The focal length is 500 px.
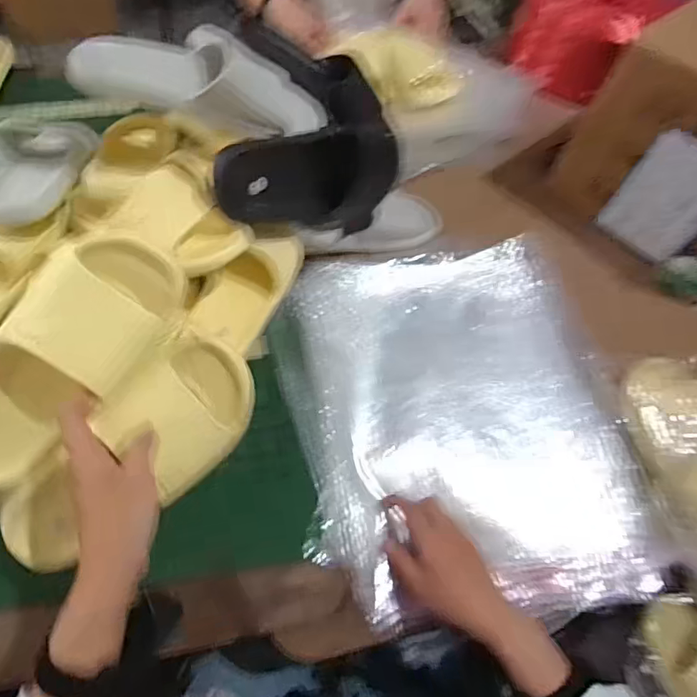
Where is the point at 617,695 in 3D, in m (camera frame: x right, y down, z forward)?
(0.204, 0.274, 0.430)

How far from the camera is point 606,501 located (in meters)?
0.560

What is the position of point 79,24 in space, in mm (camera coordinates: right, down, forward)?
(-1032, -1230, 1777)

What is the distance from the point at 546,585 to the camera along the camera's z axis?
20.95 inches

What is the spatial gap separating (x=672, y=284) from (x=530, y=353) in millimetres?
245

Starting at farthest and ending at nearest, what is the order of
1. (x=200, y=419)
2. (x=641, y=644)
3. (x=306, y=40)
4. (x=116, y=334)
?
(x=306, y=40)
(x=641, y=644)
(x=200, y=419)
(x=116, y=334)

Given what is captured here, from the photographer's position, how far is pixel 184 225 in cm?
51.4

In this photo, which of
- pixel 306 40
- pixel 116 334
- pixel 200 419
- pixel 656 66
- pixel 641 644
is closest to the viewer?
pixel 116 334

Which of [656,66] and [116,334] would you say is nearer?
[116,334]

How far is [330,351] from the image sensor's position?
1.941ft

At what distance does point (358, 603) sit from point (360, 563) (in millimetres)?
36

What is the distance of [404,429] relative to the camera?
0.577 meters

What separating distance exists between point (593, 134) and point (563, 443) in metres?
0.430

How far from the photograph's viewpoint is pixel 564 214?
820 mm

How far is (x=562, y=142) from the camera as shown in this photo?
0.779 metres

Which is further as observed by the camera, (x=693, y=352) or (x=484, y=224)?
(x=484, y=224)

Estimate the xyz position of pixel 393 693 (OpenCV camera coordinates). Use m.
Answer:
(0.043, 0.383, 0.566)

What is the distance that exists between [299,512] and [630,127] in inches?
25.01

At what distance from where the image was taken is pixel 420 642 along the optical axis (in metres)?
0.491

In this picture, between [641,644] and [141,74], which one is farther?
[641,644]

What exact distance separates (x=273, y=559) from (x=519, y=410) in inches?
12.88

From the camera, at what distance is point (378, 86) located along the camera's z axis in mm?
797

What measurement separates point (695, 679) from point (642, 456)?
215mm
